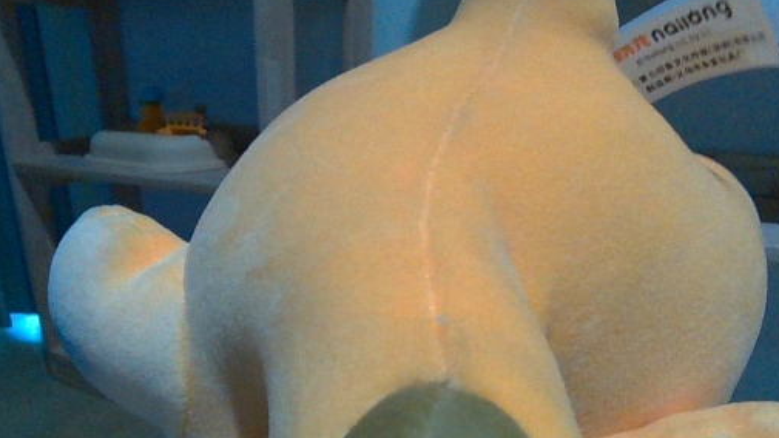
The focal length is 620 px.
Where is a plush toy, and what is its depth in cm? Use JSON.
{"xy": [466, 241], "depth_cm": 8.3}
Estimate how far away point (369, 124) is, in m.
0.10
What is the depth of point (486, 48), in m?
0.12
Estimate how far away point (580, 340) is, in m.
0.10
